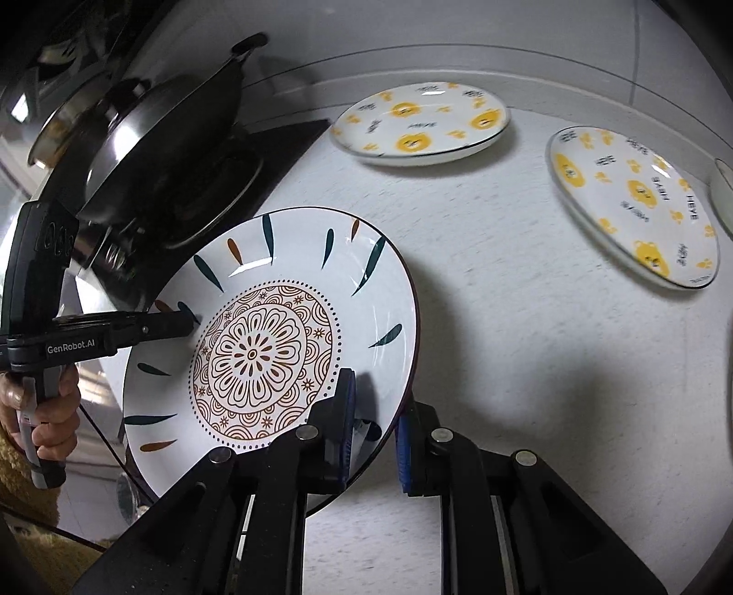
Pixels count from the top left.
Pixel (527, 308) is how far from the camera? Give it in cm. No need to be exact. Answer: 18
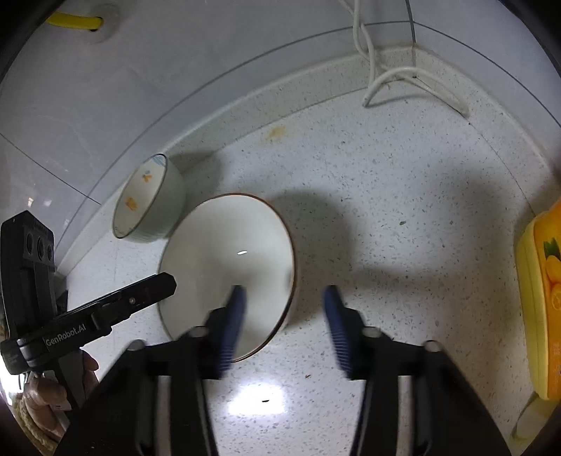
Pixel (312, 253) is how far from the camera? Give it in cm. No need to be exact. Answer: 16
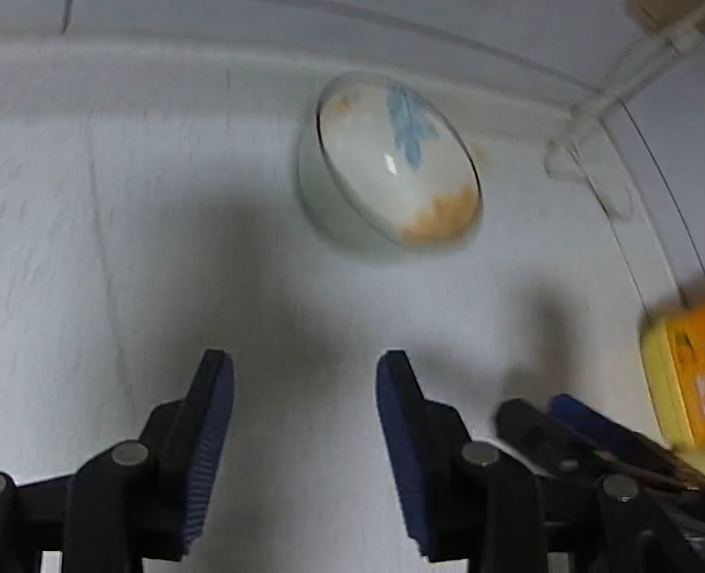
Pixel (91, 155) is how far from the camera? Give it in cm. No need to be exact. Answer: 23
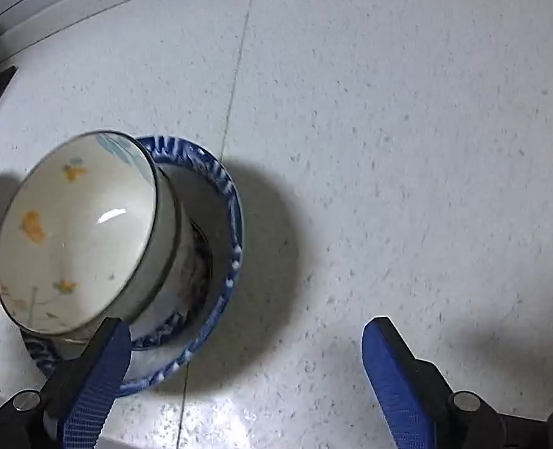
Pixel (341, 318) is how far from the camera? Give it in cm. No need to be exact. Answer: 20
